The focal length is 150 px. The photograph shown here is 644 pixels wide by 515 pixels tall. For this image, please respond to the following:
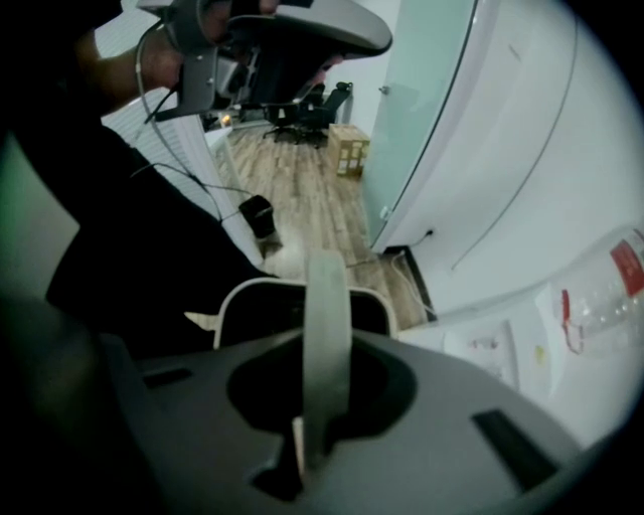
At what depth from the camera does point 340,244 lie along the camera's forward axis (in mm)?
1180

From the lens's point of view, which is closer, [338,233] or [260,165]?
[338,233]

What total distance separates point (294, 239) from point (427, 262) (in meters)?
0.987

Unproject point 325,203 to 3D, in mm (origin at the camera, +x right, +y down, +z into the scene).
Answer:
(17, -481, 1411)

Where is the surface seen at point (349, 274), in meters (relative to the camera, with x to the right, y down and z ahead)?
(0.183, 0.143, 1.058)

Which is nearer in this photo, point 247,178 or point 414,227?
point 414,227

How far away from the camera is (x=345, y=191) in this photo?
1.530 m

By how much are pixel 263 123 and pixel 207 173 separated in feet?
11.912

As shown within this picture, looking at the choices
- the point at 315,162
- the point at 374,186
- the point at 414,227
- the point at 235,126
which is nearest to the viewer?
the point at 414,227

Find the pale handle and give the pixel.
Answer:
(327, 301)

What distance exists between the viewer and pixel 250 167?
5.627 feet

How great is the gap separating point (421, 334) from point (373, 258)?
2.101 feet

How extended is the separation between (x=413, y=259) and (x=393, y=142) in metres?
0.821

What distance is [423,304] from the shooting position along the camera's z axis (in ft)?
3.096

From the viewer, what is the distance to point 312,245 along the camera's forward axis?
1.158 m

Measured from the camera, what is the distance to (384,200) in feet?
3.036

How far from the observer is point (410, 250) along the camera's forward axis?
3.574 feet

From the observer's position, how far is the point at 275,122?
74.59 inches
